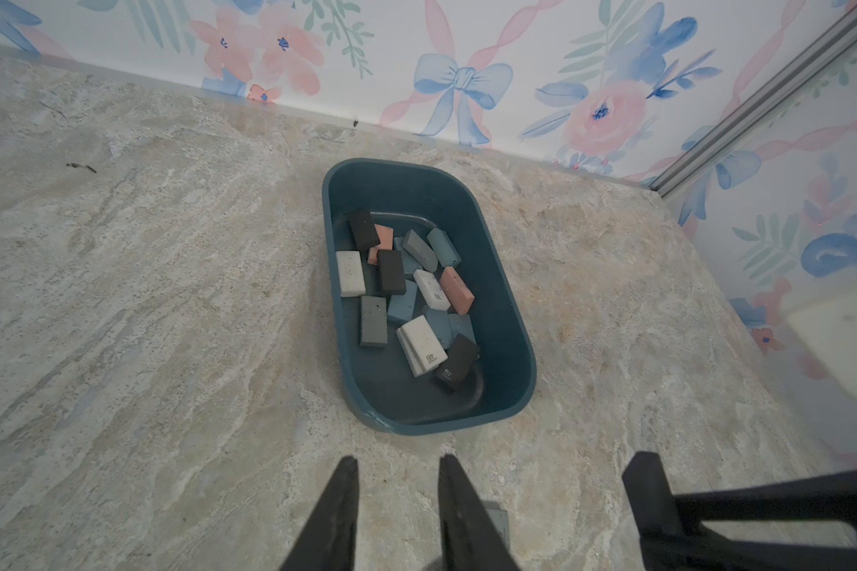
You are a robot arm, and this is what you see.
How far are the gripper fingertips from the pale blue eraser at column 402, row 302? Roughly is fine. Spell it out.
Twenty-three centimetres.
